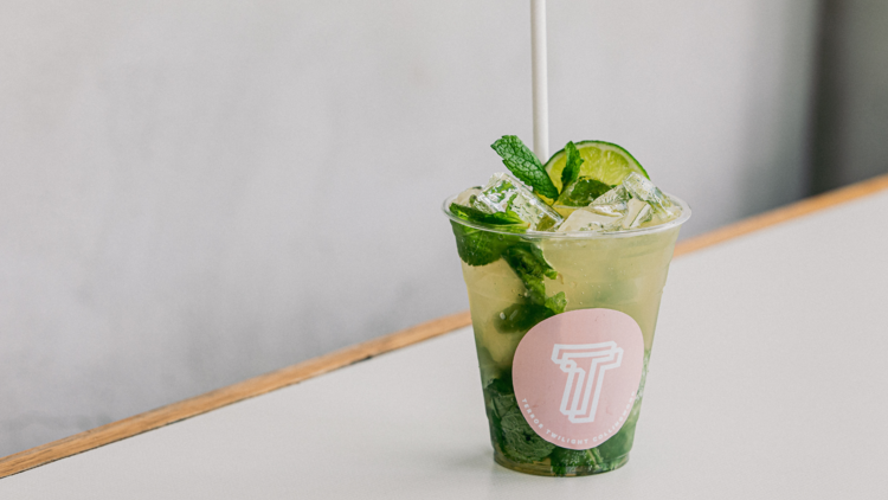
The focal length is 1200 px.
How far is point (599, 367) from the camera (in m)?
0.47
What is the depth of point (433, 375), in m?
0.61
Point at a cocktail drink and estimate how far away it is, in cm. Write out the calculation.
Pixel: (565, 300)
Endpoints: (560, 475), (570, 143)
Span in the image = sqrt((570 - 560)^2 + (475 - 143)^2) = 332 px
Physical span ≈ 13.1 cm
Distance = focal length * physical span / span in the image = 1200 * 13.1 / 332 = 47.3 cm
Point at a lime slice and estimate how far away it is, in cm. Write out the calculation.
Pixel: (597, 162)
Endpoints: (545, 165), (639, 164)
Span in the image = sqrt((639 - 545)^2 + (165 - 164)^2) = 94 px
Physical span ≈ 3.9 cm
Distance = focal length * physical span / span in the image = 1200 * 3.9 / 94 = 49.8 cm
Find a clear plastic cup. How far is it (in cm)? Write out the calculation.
Pixel: (581, 287)
Endpoints: (522, 472), (598, 232)
Span in the image = sqrt((598 - 522)^2 + (472 - 232)^2) = 252 px
Physical span ≈ 10.0 cm
Distance = focal length * physical span / span in the image = 1200 * 10.0 / 252 = 47.6 cm
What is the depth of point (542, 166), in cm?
49.5
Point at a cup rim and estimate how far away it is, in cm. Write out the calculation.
Pixel: (576, 234)
Endpoints: (445, 215), (684, 222)
Span in the image = sqrt((684 - 445)^2 + (222 - 215)^2) = 239 px
Physical span ≈ 9.5 cm
Distance = focal length * physical span / span in the image = 1200 * 9.5 / 239 = 47.7 cm
